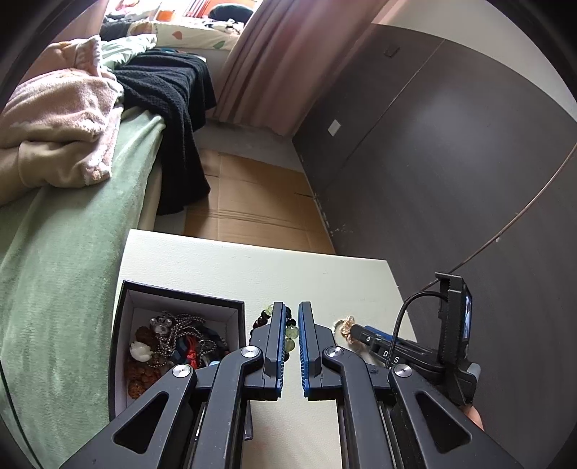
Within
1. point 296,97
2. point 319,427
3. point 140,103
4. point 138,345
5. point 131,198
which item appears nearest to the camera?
point 138,345

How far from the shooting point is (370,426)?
0.141 feet

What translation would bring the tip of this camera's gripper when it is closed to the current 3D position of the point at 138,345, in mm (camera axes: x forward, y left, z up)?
(1, 117, -39)

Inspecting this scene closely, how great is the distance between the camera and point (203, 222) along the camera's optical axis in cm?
80.9

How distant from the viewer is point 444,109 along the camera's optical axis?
0.55 m

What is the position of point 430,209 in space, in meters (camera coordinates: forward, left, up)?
(0.643, -0.479, 0.141)

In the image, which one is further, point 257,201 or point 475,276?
point 257,201

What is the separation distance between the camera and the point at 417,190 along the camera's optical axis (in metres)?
0.69

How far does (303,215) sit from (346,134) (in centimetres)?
50.6

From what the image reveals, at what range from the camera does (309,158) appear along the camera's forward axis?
52.98 inches

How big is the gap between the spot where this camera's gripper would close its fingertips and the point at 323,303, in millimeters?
168

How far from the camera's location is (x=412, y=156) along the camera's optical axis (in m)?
0.70

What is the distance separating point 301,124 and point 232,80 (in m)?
0.62

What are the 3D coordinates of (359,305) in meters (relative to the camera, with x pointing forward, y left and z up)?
(0.316, -0.105, -0.082)

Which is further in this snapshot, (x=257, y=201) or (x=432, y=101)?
(x=257, y=201)

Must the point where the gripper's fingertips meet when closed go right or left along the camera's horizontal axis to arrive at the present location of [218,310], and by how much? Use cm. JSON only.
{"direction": "left", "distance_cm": 6.1}

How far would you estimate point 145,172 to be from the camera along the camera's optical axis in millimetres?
318

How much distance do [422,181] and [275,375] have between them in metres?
0.82

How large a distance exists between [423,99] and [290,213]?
2.721 ft

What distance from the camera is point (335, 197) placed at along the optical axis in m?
1.10

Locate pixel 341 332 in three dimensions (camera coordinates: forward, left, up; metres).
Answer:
(0.273, -0.068, -0.107)

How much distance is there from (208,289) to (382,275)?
0.30m

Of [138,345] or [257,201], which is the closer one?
[138,345]

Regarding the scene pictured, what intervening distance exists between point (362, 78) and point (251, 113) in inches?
29.60

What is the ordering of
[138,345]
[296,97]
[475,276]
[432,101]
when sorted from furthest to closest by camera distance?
[296,97] > [432,101] > [475,276] > [138,345]

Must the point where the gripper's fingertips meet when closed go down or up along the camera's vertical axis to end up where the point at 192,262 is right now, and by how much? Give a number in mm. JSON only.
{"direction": "up", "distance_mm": 21}

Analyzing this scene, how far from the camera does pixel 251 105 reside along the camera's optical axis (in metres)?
1.21
